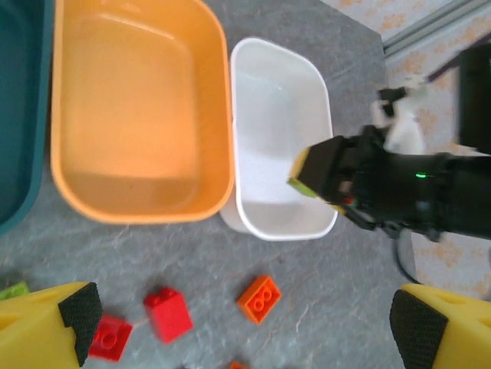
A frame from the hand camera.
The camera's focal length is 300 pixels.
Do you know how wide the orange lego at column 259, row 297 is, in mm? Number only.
51
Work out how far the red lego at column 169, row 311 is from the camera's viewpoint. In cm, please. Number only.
28.9
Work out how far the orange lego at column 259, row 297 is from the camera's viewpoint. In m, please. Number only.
0.362
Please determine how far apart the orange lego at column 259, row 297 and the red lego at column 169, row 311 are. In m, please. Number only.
0.118
